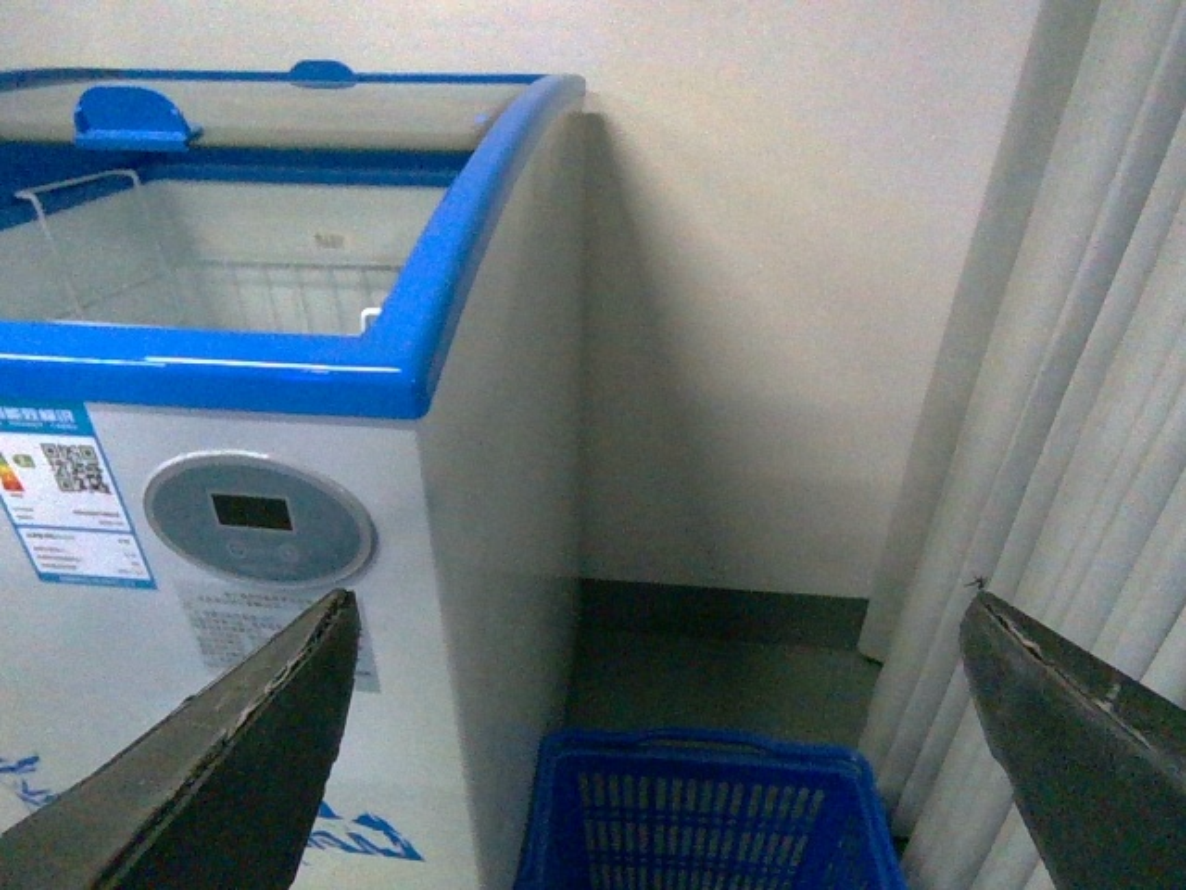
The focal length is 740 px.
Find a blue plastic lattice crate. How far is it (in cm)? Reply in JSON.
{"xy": [705, 818], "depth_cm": 83.5}
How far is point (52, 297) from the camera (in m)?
0.728
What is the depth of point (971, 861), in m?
0.756
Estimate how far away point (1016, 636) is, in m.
0.088
